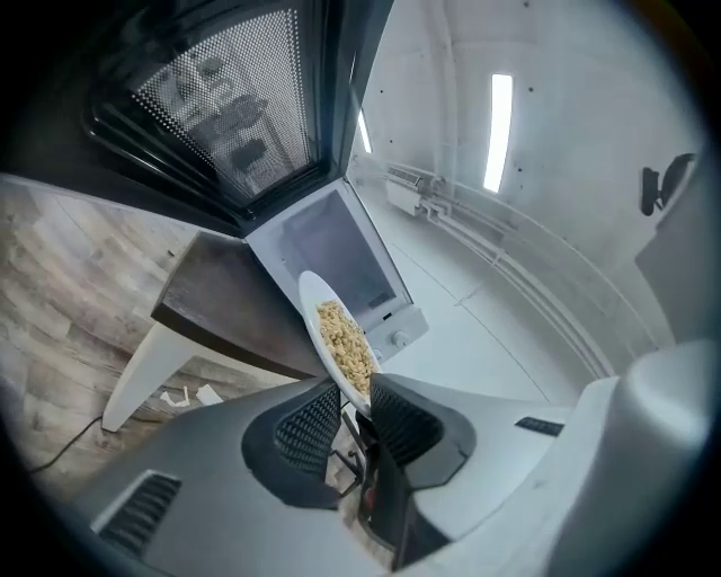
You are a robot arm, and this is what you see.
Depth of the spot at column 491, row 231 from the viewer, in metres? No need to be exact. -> Roughly 2.29 metres
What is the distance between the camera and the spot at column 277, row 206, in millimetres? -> Roughly 264 millimetres
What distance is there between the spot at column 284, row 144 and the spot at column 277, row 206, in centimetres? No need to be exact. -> Roughly 13 centimetres
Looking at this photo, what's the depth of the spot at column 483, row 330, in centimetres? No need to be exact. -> Roughly 192 centimetres
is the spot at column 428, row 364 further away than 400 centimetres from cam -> Nope
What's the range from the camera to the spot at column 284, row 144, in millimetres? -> Roughly 152 millimetres
